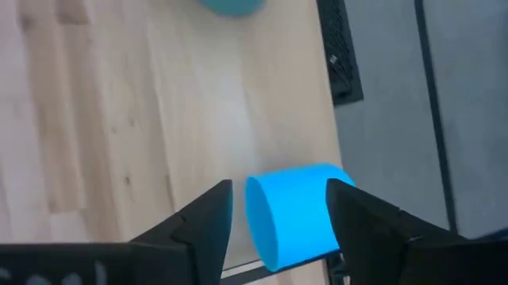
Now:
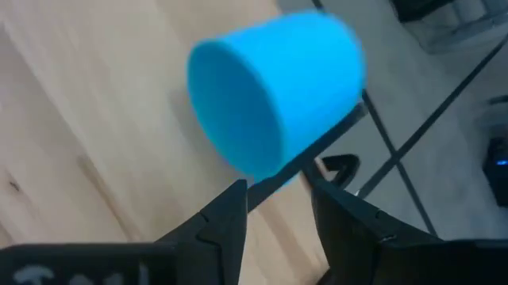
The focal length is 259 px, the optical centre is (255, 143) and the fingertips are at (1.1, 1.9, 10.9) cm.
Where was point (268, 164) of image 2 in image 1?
[271, 262]
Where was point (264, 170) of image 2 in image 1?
[270, 264]
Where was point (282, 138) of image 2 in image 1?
[277, 250]
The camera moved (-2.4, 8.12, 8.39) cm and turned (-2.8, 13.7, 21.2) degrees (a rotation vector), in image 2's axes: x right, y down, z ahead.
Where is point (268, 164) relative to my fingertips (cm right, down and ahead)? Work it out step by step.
In image 1: (271, 262)
Lens distortion: small
With the camera's turn undone = (271, 262) rotated by (2.8, -13.7, -21.2) degrees = (249, 244)
Disparity in y = 244 − 164 = 80 px
Pixels from centre = 244 − 143 = 101 px
Depth = (focal length × move down − pixels from centre × move ahead) / disparity = (259 × 8.12 − 101 × 8.39) / 80 = (2103.08 − 847.39) / 80 = 1255.69 / 80 = 15.7 cm
Right of the camera = (x − centre x) × depth / focal length = (268 − 255) × 15.7 / 259 = 0.8 cm
Down from the camera = (y − centre y) × depth / focal length = (164 − 143) × 15.7 / 259 = 1.3 cm
Offset = (right, down, depth) − fingertips = (0.8, 1.3, 15.7) − (1.1, 1.9, 10.9) = (-0.3, -0.6, 4.8) cm
Between the fingers? no
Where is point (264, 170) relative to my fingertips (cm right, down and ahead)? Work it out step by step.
In image 1: (270, 264)
Lens distortion: small
With the camera's turn undone = (270, 264) rotated by (2.8, -13.7, -21.2) degrees = (249, 247)
Disparity in y = 247 − 170 = 77 px
Pixels from centre = 247 − 143 = 104 px
Depth = (focal length × move down − pixels from centre × move ahead) / disparity = (259 × 8.12 − 104 × 8.39) / 77 = (2103.08 − 872.56) / 77 = 1230.52 / 77 = 16.0 cm
Right of the camera = (x − centre x) × depth / focal length = (264 − 255) × 16.0 / 259 = 0.6 cm
Down from the camera = (y − centre y) × depth / focal length = (170 − 143) × 16.0 / 259 = 1.7 cm
Offset = (right, down, depth) − fingertips = (0.6, 1.7, 16.0) − (1.1, 1.9, 10.9) = (-0.5, -0.2, 5.1) cm
Between the fingers? no
